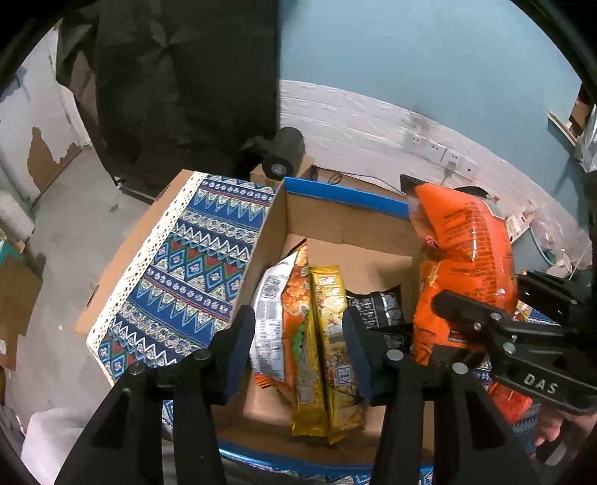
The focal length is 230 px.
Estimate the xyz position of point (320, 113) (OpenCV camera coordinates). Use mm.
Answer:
(92, -529, 762)

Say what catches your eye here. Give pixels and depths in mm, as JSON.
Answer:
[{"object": "black roller", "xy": [283, 152], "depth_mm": 752}, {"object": "cardboard box", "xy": [335, 223], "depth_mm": 329}]

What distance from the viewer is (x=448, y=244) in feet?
0.412

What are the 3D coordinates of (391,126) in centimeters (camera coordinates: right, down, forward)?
(34.9, -46.1, 70.0)

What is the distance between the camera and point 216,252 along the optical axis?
13.82 inches

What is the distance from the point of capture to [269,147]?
756 millimetres

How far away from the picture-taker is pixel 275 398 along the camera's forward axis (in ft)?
0.762

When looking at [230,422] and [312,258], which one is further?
[312,258]

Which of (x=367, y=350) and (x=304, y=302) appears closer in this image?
(x=367, y=350)

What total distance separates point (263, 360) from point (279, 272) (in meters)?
0.090

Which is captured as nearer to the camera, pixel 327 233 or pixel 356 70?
pixel 327 233

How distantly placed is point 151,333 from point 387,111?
2.958ft

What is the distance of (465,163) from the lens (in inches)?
26.16

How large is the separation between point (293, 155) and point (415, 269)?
0.622 m

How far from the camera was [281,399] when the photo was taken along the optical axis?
0.762 ft

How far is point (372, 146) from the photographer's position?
2.618 ft

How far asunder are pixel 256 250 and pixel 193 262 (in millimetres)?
166

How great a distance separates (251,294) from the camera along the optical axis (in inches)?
8.90
